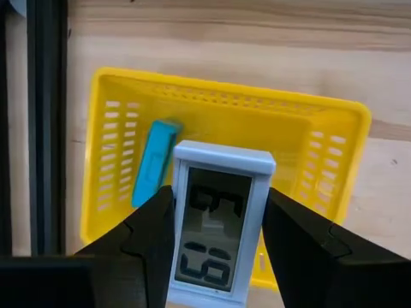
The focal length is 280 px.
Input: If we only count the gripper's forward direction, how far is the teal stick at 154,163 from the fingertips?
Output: 7.5cm along the approach axis.
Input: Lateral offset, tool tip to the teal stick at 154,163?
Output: Best guess: 3.5cm left.
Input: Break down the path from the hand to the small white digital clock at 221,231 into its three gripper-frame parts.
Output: 0.0cm right, 0.3cm down and 1.4cm back, relative to the hand.
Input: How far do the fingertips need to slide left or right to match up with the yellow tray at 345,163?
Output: Around 7.4cm right.
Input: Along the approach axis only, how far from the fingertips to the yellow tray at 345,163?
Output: Approx. 4.4cm.
